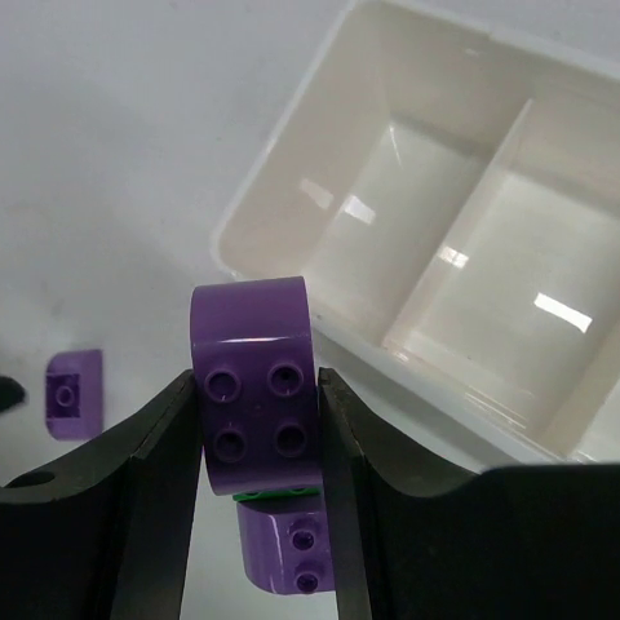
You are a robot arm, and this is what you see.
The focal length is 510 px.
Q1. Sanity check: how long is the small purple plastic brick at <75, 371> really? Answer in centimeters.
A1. 5.9 cm.

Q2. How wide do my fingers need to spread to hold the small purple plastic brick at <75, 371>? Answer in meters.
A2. 0.038 m.

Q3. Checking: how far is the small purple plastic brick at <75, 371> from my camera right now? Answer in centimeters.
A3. 34.0 cm.

